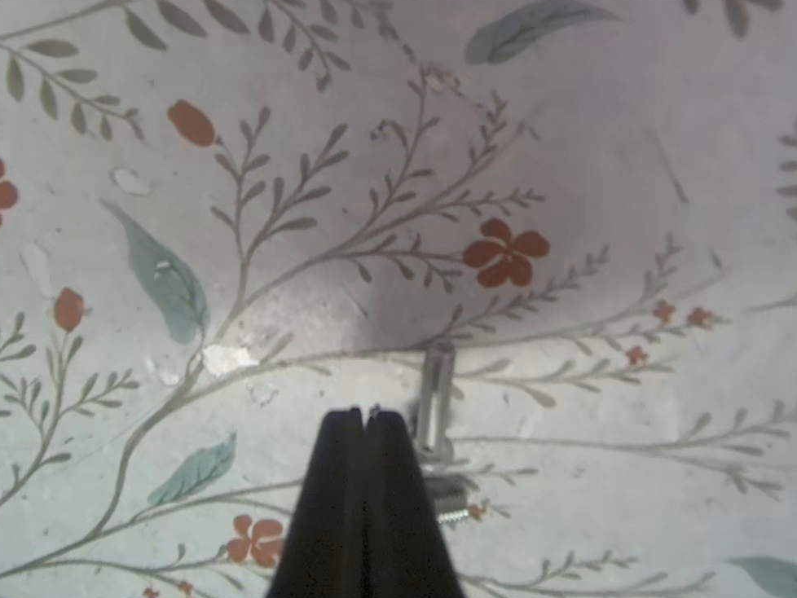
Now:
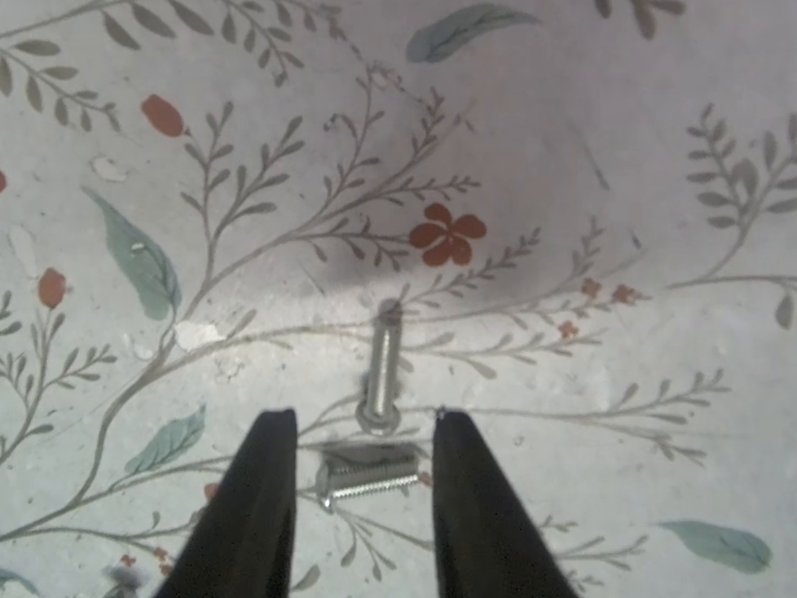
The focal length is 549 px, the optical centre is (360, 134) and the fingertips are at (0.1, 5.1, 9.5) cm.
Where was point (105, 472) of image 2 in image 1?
[127, 503]
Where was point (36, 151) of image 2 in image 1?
[51, 161]
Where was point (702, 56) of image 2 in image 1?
out of view
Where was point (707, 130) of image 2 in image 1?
out of view
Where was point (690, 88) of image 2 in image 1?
[785, 92]
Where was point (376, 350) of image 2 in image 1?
[426, 377]
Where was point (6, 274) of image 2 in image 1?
[18, 295]
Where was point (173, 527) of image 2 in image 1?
[200, 560]
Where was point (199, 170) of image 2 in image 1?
[231, 183]
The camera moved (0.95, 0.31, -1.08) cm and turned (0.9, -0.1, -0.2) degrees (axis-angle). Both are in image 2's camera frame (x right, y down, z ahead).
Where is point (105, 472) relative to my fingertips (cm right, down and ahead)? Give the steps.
Same point in image 1: (127, 503)
Lens distortion: small
With the camera's turn undone = (127, 503) rotated by (-0.9, 0.1, 0.2) degrees = (124, 515)
Disparity in y = 515 - 472 = 43 px
Pixels from centre = 515 - 134 = 381 px
Depth = (focal length * move down - pixels from centre * move ahead) / disparity = (549 * 0.31 - 381 * (-1.08)) / 43 = (170.19 - (-411.48)) / 43 = 581.67 / 43 = 13.5 cm
Right of the camera ≈ -6.3 cm
Down from the camera ≈ 7.8 cm
Offset = (right, down, depth) - fingertips = (-6.3, 7.8, 13.5) - (0.1, 5.1, 9.5) = (-6.4, 2.7, 4.0) cm
Is that point where the fingertips would close? no
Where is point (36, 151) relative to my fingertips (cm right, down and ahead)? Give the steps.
Same point in image 1: (51, 161)
Lens distortion: small
With the camera's turn undone = (51, 161) rotated by (-0.9, 0.1, 0.2) degrees = (52, 169)
Disparity in y = 169 - 151 = 18 px
Pixels from centre = 169 - 134 = 35 px
Depth = (focal length * move down - pixels from centre * move ahead) / disparity = (549 * 0.31 - 35 * (-1.08)) / 18 = (170.19 - (-37.8)) / 18 = 207.99 / 18 = 11.6 cm
Right of the camera = (x - centre x) * depth / focal length = (36 - 360) * 11.6 / 549 = -6.8 cm
Down from the camera = (y - centre y) * depth / focal length = (151 - 134) * 11.6 / 549 = 0.4 cm
Offset = (right, down, depth) - fingertips = (-6.8, 0.4, 11.6) - (0.1, 5.1, 9.5) = (-6.9, -4.7, 2.1) cm
Is that point where the fingertips would close? no
